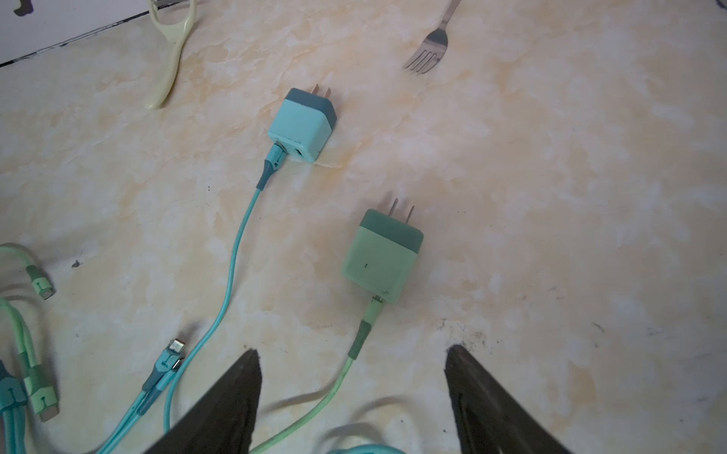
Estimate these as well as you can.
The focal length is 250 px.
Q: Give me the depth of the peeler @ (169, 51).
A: 293 mm
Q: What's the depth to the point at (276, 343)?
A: 181 mm
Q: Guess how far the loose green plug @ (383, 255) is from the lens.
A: 160 mm
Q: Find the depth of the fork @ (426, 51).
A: 230 mm
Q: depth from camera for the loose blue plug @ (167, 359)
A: 175 mm
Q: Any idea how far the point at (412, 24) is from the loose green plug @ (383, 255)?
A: 216 mm
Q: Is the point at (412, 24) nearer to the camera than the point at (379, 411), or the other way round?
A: the point at (379, 411)
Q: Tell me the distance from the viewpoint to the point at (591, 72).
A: 199 mm
